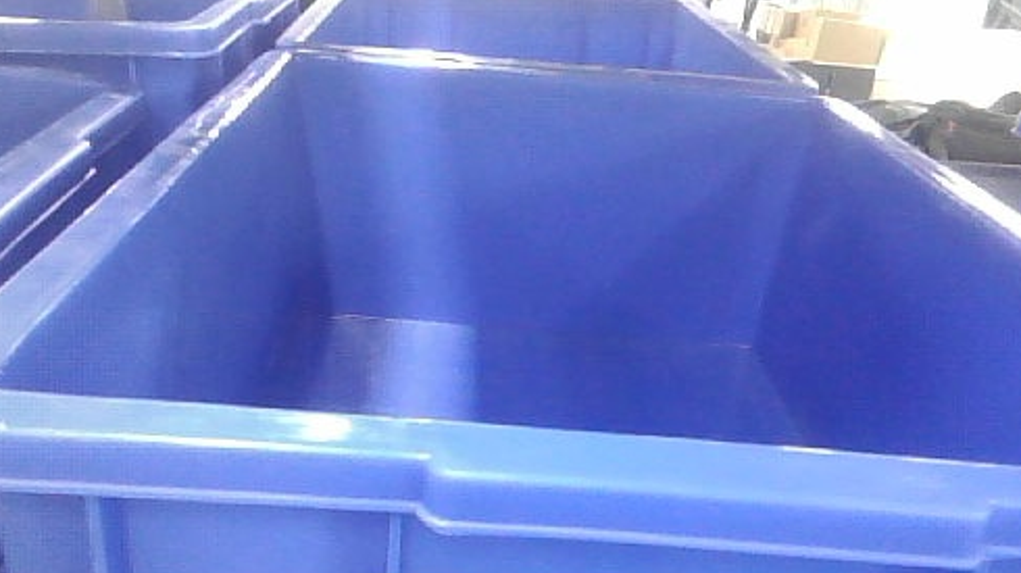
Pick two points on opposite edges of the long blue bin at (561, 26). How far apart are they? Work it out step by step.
Actual span ≈ 33.9 cm
Edge pixels: (311, 8), (748, 40)
Span in pixels = √((748 - 311)² + (40 - 8)²) = 438 px
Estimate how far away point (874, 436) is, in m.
0.503
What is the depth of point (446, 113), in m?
0.629
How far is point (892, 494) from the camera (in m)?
0.226
